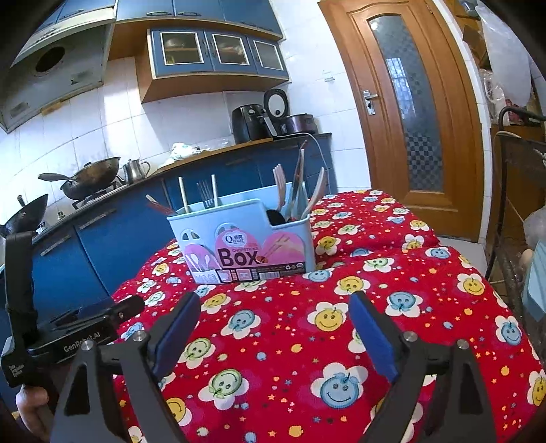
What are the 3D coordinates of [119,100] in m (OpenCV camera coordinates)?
(-0.927, -0.824, 0.796)

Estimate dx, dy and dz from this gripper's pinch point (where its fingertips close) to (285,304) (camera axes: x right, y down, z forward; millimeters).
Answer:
(11, 34, 80)

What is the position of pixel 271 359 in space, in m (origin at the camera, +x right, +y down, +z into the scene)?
(-0.002, 0.101, 0.152)

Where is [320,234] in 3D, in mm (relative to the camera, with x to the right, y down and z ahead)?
(77, -3, 340)

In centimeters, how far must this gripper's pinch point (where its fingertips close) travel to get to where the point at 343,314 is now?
8.5

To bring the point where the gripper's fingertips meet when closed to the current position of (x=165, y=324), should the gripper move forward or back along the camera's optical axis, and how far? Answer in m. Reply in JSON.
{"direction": "back", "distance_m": 0.053}

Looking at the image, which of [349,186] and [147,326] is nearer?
[147,326]

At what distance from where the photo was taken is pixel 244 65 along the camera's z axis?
1.031m

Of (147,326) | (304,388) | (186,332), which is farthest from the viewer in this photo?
(147,326)

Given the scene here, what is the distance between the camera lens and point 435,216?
110.4cm

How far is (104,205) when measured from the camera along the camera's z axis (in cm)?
53.1

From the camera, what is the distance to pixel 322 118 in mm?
1381

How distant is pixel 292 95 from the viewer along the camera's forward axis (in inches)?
56.13

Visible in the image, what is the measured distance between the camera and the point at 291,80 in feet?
4.432

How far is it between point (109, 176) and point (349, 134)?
149.3 cm

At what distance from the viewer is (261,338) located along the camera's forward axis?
0.176m

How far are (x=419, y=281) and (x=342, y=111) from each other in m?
1.477

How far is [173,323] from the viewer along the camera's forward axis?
0.079m

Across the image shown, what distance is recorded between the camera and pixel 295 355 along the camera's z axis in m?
0.150

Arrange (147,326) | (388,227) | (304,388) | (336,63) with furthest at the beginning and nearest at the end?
1. (336,63)
2. (388,227)
3. (147,326)
4. (304,388)

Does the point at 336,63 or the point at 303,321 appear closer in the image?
the point at 303,321

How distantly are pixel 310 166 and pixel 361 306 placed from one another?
1318mm

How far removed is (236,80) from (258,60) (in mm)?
235

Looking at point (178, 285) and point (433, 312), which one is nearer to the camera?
point (433, 312)

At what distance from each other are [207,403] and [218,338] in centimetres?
7.5

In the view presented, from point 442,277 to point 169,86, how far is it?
137.8 centimetres

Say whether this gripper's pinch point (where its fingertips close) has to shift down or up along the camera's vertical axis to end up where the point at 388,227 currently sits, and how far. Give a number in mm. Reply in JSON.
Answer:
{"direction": "up", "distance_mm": 51}
